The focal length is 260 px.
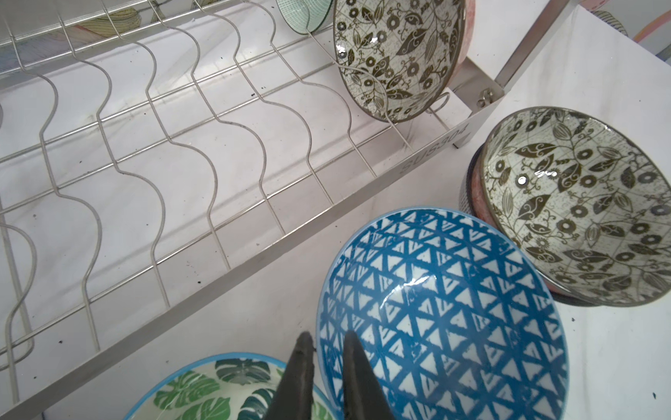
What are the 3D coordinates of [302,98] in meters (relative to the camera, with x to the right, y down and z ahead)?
(-0.033, -0.105, 0.256)

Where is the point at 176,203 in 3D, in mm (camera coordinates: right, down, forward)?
(-129, -5, 207)

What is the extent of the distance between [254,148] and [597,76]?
0.407m

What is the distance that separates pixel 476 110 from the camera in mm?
217

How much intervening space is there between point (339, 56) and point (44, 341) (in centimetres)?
29.4

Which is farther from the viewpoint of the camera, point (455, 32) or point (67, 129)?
point (67, 129)

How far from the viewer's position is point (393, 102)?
22.4 cm

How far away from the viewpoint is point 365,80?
23.2 centimetres

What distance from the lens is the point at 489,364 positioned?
0.154 m

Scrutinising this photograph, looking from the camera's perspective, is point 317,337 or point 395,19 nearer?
point 317,337

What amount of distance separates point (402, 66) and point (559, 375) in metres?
0.221

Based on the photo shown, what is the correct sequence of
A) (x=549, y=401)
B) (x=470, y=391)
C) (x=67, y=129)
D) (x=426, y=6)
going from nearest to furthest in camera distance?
(x=549, y=401)
(x=470, y=391)
(x=426, y=6)
(x=67, y=129)

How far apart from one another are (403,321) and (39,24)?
0.380 m

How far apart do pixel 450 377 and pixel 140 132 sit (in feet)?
0.979

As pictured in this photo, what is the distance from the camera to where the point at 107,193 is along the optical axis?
8.11 inches

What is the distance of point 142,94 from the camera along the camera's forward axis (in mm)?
242

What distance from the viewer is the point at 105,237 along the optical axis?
0.195 m

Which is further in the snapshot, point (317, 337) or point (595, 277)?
point (595, 277)

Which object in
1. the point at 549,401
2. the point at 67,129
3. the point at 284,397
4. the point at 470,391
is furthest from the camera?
the point at 67,129

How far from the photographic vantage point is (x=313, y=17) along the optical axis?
244 millimetres

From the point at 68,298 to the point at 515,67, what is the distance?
34.9cm

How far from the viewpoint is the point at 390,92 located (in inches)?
9.06

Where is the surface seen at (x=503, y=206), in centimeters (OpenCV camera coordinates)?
(12.7, -0.3, 20.1)
